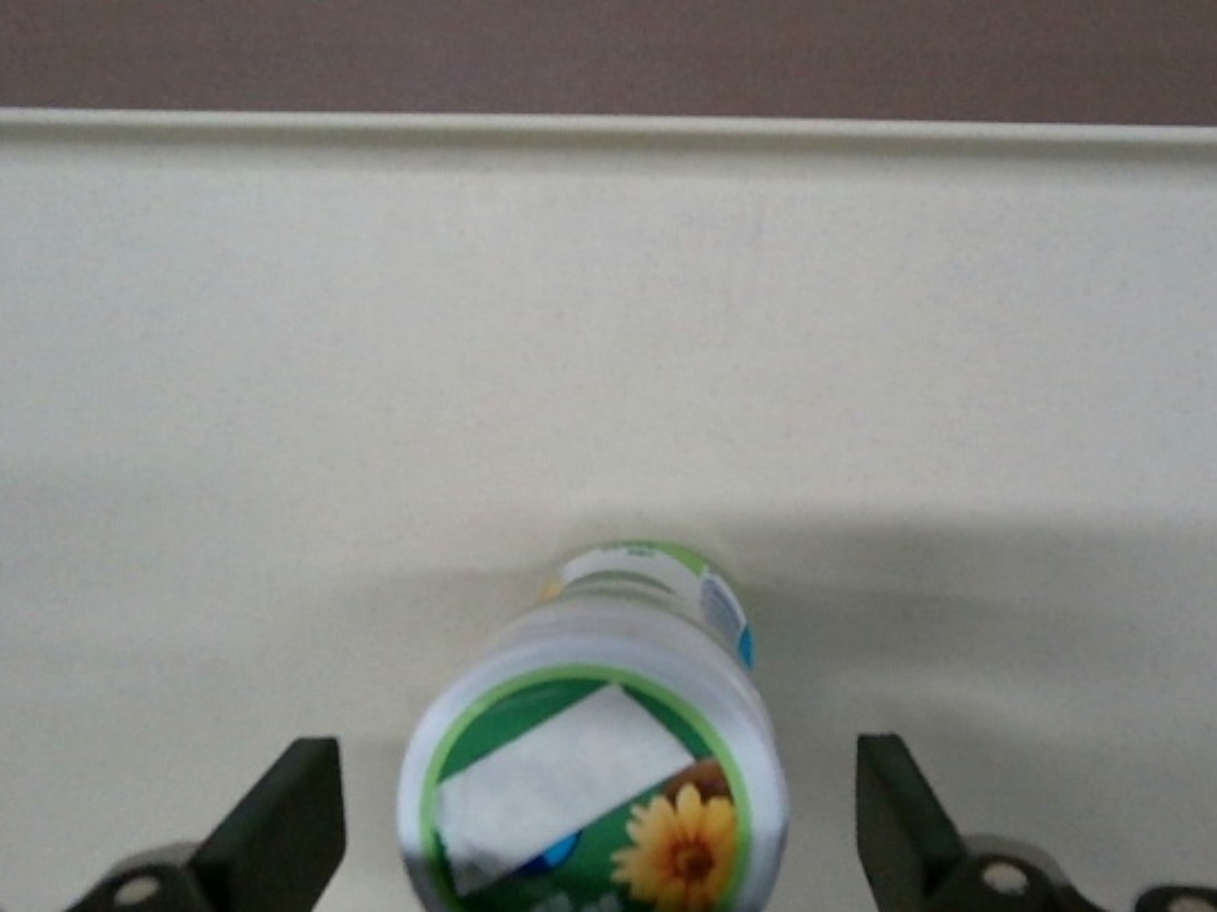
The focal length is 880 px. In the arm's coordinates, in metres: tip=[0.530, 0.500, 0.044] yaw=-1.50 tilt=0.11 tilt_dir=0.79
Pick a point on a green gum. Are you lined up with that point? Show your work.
Green gum: at (597, 803)
Where the gripper would land: (603, 743)
Error right in the image: about 0.005 m
Error up in the image: about 0.007 m (measured in the arm's xy plane; from this camera angle, the point appears below the landing spot)
Image right, in the arm's axes = (cos(yaw), sin(yaw)) = (cos(-1.50), sin(-1.50)) = (0.071, -0.997)
Image up, in the arm's axes = (-sin(yaw), cos(yaw)) = (0.997, 0.071)
Move = error right * image right + error up * image up = 0.005 * (0.071, -0.997) + 0.007 * (0.997, 0.071) = (0.007, -0.004) m
New position = tip + move = (0.530, 0.500) + (0.007, -0.004) = (0.537, 0.496) m
Distance to move = sqrt(0.007^2 + (-0.004)^2) = 0.008 m
Lined up (within 0.02 m)? 0.008 < 0.02, so yes
